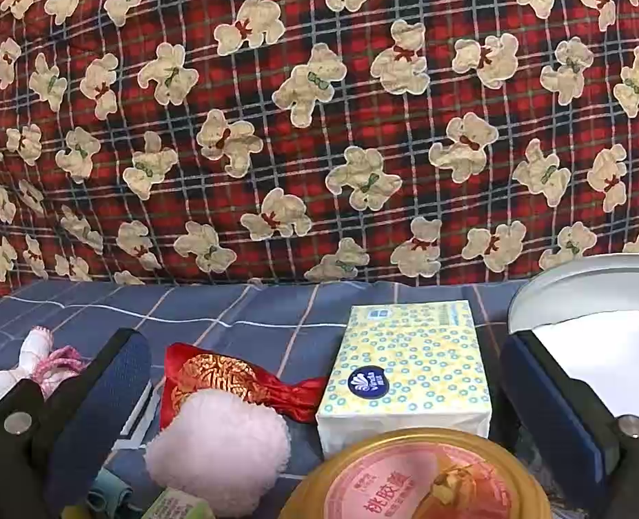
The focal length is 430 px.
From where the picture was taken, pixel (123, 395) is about 9.6 centimetres away.
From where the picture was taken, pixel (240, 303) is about 46.1 centimetres away.
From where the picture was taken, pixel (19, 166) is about 47.7 centimetres away.
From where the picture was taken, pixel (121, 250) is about 51.7 centimetres away.
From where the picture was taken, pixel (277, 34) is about 37.7 centimetres away.
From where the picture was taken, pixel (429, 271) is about 47.7 centimetres away.
